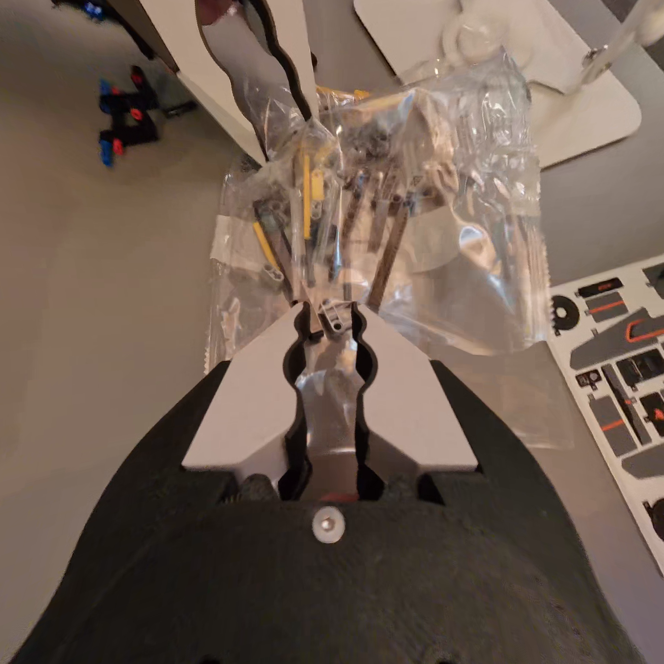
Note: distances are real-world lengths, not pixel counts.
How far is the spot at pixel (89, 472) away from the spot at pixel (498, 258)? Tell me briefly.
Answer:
That's roughly 25.8 centimetres.
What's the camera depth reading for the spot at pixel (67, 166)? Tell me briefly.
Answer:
I'd estimate 19.4 centimetres.
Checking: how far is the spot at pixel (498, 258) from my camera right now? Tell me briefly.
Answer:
It's roughly 16.6 centimetres from the lens.
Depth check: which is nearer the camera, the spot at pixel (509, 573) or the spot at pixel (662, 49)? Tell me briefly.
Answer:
The spot at pixel (509, 573).
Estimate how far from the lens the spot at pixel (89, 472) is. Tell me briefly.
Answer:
Somewhere near 14.8 centimetres.
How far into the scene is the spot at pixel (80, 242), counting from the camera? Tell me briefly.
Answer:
Roughly 18.1 centimetres.
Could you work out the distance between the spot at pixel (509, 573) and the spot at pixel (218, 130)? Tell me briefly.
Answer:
~27.4 centimetres
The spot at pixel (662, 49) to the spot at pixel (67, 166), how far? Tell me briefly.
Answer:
Best guess: 49.8 centimetres.
